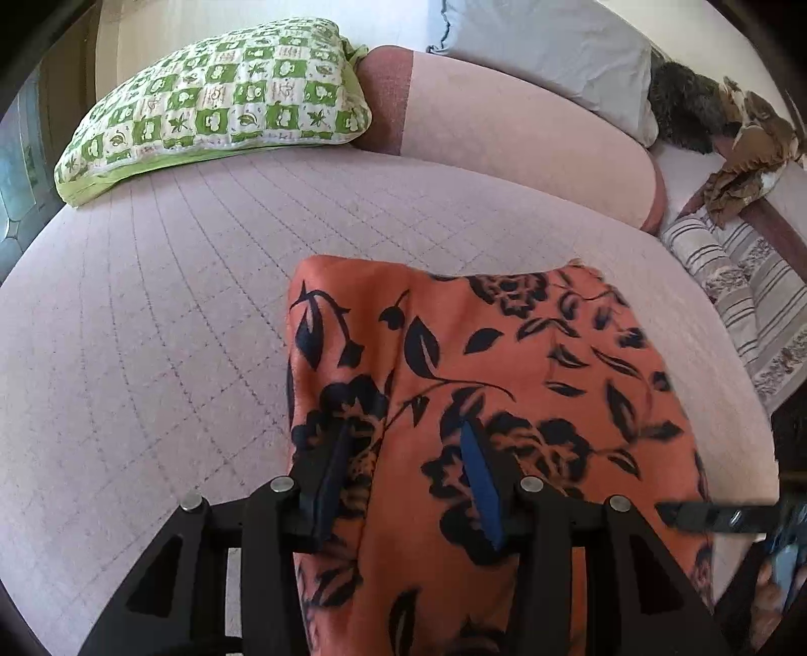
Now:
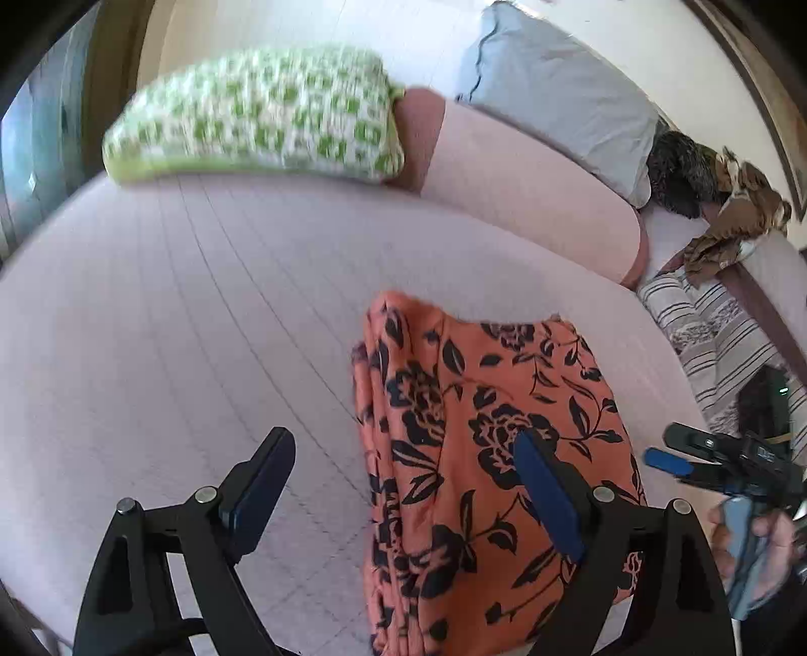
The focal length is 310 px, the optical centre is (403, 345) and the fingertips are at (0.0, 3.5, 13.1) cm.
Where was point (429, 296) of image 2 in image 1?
[403, 257]
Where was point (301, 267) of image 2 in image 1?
[243, 250]
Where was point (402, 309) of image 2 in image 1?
[338, 284]
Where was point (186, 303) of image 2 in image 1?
[116, 316]
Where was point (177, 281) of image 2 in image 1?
[111, 295]
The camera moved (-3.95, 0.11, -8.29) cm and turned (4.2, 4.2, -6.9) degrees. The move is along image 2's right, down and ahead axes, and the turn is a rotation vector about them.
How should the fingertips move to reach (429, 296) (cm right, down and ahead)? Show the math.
In image 1: (403, 257)
Lens distortion: small
Without the rotation = (403, 257) rotated by (-4.2, -4.2, 6.9) degrees = (390, 280)
Parallax in x = 390 - 429 = -39 px
Pixels from centre = 390 - 403 = -13 px
Depth = (focal length * move right - pixels from centre * move ahead) / parallax = (310 * (-3.95) - (-13) * (-8.29)) / (-39) = (-1224.5 - 107.77) / (-39) = -1332.27 / (-39) = 34.2 cm
Right of the camera = (x - centre x) * depth / focal length = (429 - 403) * 34.2 / 310 = 2.9 cm
Down from the camera = (y - centre y) * depth / focal length = (296 - 345) * 34.2 / 310 = -5.4 cm
From the fingertips = (right, down, depth) - fingertips = (2.9, -5.4, 34.2) - (0.0, 3.5, 13.1) = (2.9, -8.9, 21.1) cm
Between the fingers? no
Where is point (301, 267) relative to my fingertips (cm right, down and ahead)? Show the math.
In image 1: (243, 250)
Lens distortion: too large to triangulate
Depth ~ 28.4 cm
Right of the camera ~ -10.0 cm
Down from the camera ~ -7.7 cm
From the fingertips = (right, down, depth) - fingertips = (-10.0, -7.7, 28.4) - (0.0, 3.5, 13.1) = (-10.0, -11.2, 15.3) cm
Between the fingers? no
